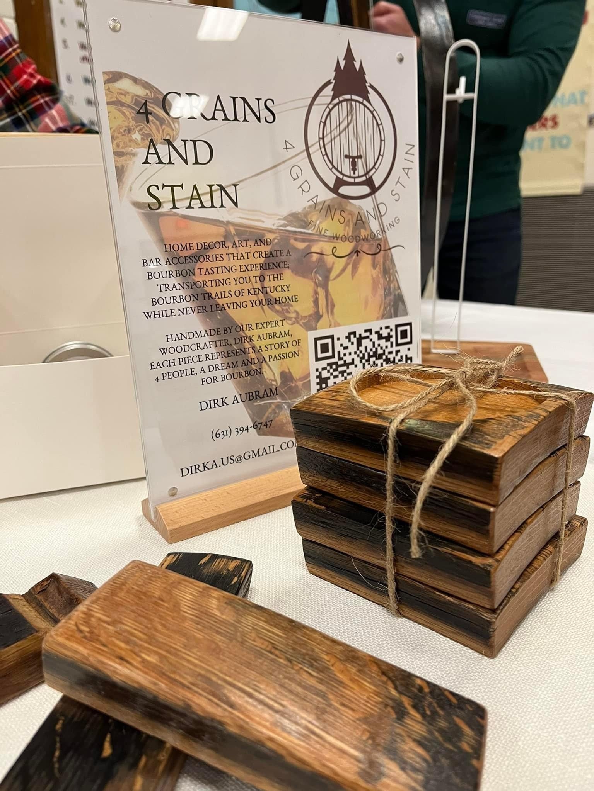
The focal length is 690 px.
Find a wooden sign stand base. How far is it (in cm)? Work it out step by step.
Pixel: (223, 504)
Edge pixels: (154, 525), (301, 482)
Span in the image = √((301 - 154)² + (525 - 482)²) = 153 px
Real span ≈ 9.7 cm
Distance = focal length · real span / span in the image = 690 · 9.7 / 153 = 43.7 cm
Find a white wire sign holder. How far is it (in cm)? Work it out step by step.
Pixel: (457, 98)
Edge pixels: (442, 352), (464, 39)
Span in the image = √((464 - 442)² + (352 - 39)²) = 314 px
Real span ≈ 24.8 cm
Distance = focal length · real span / span in the image = 690 · 24.8 / 314 = 54.5 cm
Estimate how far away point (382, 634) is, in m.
0.339
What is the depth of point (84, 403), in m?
0.457
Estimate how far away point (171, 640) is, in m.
0.291
